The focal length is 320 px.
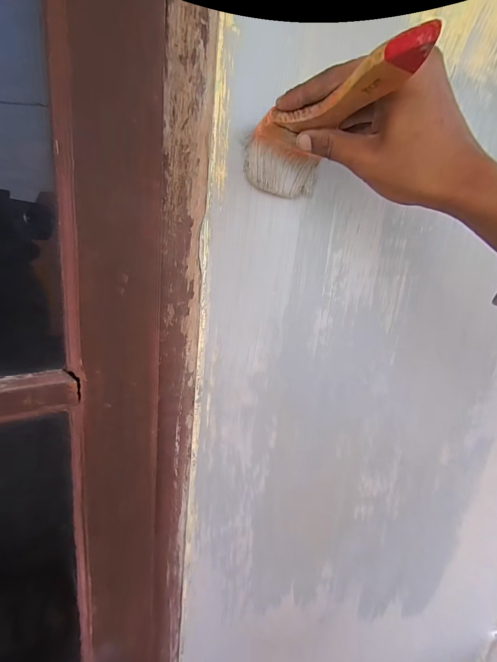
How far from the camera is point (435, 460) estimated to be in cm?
45.6

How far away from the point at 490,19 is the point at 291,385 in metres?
0.42

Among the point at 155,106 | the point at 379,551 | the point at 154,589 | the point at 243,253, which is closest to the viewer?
the point at 155,106

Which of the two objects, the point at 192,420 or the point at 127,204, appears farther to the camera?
the point at 192,420

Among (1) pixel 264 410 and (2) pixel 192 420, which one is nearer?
(2) pixel 192 420

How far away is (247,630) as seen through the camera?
0.50 metres

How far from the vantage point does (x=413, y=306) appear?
38.4 cm

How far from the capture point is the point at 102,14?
0.20 metres

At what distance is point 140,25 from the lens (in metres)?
0.22

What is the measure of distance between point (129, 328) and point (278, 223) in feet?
0.58

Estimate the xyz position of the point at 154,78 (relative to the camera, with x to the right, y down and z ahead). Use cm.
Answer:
(-6.6, -17.8, 22.8)

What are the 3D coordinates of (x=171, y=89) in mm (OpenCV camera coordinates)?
(-58, -182, 244)

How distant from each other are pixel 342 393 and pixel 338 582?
329mm

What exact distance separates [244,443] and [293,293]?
184 mm

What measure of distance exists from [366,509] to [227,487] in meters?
0.22

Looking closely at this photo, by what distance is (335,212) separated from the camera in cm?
34.0

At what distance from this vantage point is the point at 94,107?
0.21 m

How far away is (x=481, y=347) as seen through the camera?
0.41m

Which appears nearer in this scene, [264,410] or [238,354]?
[238,354]

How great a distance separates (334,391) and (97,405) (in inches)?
10.43

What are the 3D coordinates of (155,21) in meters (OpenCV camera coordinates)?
(-0.063, -0.210, 0.220)

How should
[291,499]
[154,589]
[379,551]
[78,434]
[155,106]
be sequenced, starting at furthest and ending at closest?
[379,551]
[291,499]
[154,589]
[78,434]
[155,106]

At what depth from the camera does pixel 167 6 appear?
0.23m
